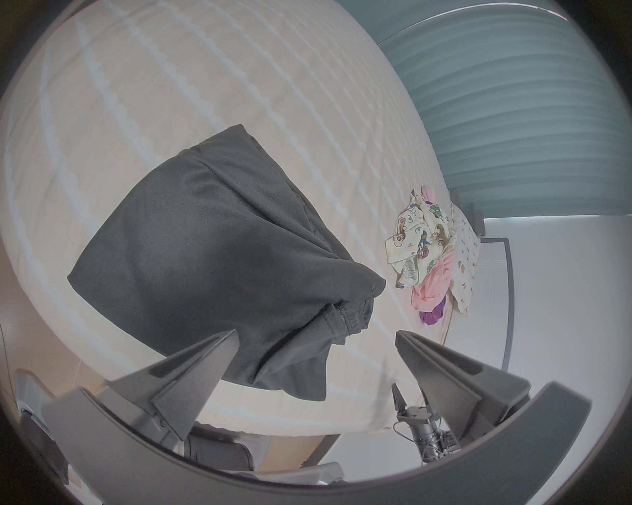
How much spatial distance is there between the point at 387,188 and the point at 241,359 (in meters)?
0.411

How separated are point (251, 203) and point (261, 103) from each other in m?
0.146

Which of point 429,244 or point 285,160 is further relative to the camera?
point 429,244

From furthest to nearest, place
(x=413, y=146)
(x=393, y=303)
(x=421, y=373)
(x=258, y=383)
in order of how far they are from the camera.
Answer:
(x=413, y=146) > (x=393, y=303) > (x=258, y=383) > (x=421, y=373)

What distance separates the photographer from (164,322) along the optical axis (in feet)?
0.353

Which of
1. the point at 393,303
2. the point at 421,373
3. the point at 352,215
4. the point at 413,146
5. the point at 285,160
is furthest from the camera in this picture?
the point at 413,146

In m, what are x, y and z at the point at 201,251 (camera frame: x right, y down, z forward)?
(-0.099, -0.001, 0.131)

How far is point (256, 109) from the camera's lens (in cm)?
16.7

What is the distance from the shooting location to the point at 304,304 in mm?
196

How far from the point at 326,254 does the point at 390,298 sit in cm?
25.0

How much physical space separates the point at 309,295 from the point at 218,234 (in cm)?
11.9

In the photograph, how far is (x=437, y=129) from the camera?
0.963 meters

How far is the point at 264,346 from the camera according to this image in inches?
6.56

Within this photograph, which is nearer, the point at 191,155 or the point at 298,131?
the point at 191,155

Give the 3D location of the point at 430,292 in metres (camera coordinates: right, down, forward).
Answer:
(0.329, 0.112, 0.425)

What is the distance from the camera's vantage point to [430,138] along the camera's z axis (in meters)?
1.055

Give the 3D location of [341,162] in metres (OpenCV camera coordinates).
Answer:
(0.043, -0.150, 0.261)

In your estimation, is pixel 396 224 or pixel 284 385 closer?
pixel 284 385

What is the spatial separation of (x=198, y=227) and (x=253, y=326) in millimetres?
108

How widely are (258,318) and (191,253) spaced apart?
90mm

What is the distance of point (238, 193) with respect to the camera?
15.0 centimetres

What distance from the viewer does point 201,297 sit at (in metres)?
0.130

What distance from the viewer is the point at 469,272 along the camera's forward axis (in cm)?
85.8
